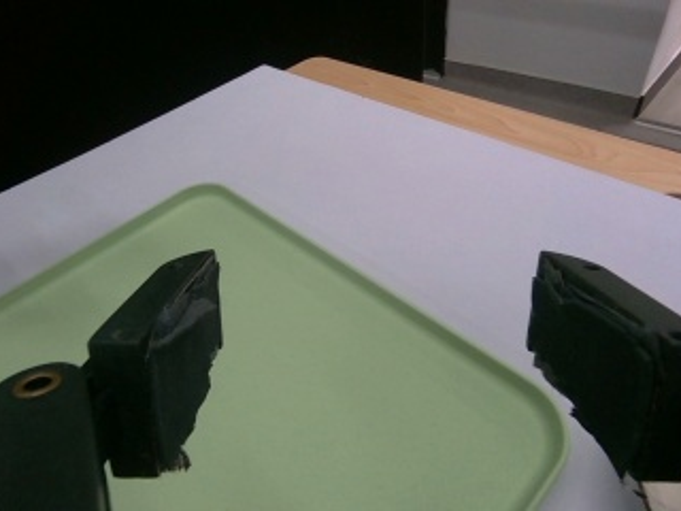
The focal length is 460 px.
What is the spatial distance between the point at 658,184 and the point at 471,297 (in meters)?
0.23

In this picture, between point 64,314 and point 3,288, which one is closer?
point 64,314

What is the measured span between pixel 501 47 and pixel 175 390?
1961mm

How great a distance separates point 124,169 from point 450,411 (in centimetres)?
43.4

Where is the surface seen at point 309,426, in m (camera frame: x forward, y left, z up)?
(0.272, 0.018, -0.101)

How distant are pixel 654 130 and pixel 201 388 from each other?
71.04 inches

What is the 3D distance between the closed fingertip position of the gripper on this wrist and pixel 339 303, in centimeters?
22.4

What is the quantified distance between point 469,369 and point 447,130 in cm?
28.4

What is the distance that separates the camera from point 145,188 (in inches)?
18.91

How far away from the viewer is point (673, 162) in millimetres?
432

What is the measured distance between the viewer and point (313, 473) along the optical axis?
252 millimetres

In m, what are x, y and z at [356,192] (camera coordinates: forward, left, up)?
(0.429, -0.015, 0.058)

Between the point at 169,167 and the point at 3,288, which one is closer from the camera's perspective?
the point at 3,288

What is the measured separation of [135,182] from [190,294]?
0.46m

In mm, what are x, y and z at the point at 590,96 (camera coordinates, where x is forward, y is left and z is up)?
(1620, -876, 556)

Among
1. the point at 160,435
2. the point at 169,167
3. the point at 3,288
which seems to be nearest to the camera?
the point at 160,435

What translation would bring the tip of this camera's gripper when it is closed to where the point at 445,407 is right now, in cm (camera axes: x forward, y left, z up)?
(15.6, -5.3, -8.2)

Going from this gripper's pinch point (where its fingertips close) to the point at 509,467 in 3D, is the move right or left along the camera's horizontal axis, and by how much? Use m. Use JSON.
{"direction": "right", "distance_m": 0.081}

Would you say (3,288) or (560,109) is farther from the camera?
(560,109)

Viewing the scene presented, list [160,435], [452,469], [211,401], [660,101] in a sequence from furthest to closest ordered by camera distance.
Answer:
[660,101], [211,401], [452,469], [160,435]

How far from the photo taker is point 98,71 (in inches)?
40.35

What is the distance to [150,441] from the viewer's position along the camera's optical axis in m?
0.07

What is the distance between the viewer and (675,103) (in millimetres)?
1591

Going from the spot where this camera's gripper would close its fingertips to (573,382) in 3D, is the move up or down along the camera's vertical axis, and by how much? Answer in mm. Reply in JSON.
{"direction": "down", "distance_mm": 17}

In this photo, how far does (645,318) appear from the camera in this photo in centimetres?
7.1

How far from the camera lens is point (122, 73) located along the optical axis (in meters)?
1.06

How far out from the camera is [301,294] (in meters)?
0.34
